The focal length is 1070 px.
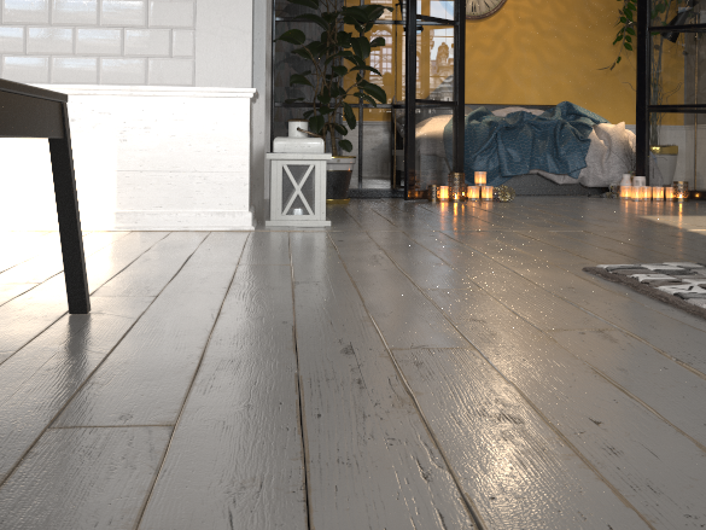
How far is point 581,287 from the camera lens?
273cm

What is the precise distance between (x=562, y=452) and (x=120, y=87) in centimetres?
351

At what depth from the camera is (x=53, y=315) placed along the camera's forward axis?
2.29 m

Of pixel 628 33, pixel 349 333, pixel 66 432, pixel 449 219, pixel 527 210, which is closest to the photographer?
pixel 66 432

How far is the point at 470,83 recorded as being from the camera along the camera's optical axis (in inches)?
392

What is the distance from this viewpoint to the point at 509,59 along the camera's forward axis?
392 inches

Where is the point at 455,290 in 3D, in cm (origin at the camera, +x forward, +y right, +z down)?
(268, 26, 6)

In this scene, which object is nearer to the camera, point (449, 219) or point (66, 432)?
point (66, 432)

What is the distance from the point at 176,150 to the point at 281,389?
3025mm

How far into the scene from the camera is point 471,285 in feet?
9.10

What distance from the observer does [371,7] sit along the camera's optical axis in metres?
6.72

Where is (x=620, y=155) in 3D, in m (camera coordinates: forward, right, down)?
(7.82, 2.00, -0.81)

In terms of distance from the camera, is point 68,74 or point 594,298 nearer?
point 594,298

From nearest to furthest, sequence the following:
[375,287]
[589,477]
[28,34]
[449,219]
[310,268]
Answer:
[589,477] → [375,287] → [310,268] → [28,34] → [449,219]

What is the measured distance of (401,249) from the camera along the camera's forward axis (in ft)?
12.3

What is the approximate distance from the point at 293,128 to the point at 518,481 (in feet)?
12.3

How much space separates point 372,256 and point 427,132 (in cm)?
366

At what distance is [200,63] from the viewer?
4.43 metres

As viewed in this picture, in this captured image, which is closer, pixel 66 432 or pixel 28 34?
pixel 66 432

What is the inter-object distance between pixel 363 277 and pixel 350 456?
1.72m

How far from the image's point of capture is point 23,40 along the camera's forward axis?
4.38 meters

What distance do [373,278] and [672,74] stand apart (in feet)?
16.4

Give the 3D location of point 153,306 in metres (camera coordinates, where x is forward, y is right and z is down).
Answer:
(2.42, -0.44, 0.09)
